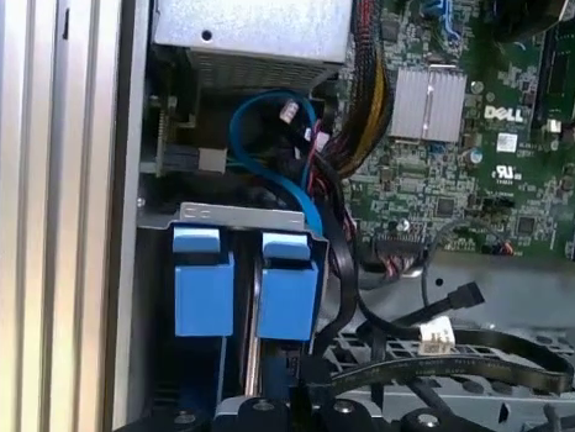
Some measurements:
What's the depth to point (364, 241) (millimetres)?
320

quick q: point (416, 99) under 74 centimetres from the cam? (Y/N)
Y.

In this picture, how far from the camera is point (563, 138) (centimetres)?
31.1

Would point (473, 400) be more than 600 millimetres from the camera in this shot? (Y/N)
N.

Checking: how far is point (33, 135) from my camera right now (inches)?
11.9

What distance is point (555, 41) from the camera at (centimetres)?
31.1

